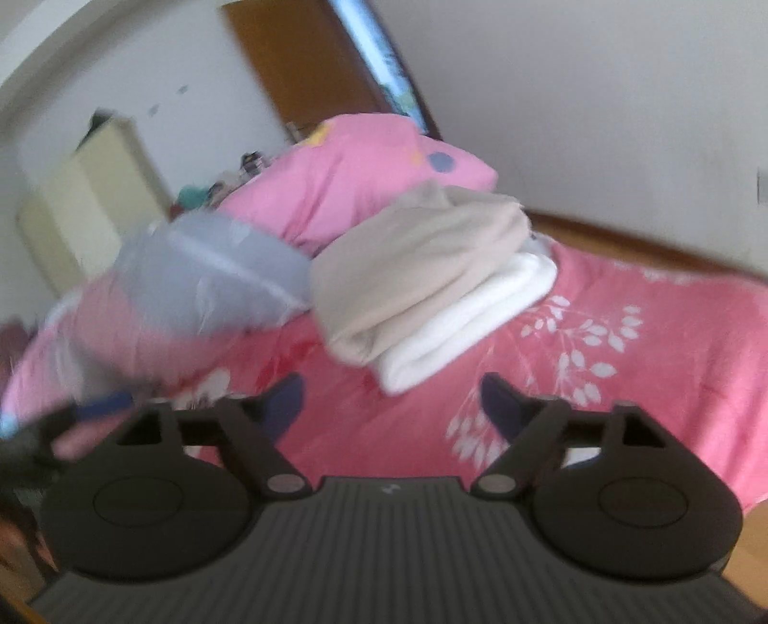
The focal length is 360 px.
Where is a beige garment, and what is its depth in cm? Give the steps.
Pixel: (417, 256)
Edge pixels: (319, 324), (504, 196)
Span in pixels = √((504 - 319)² + (324 - 196)²) = 225 px
Real span ≈ 22.5 cm
Distance = focal length × real span / span in pixels = 360 × 22.5 / 225 = 36.0 cm
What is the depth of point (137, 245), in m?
0.655
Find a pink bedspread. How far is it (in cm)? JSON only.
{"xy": [678, 345], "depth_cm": 21.8}
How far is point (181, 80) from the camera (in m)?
1.912
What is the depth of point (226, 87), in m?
2.045
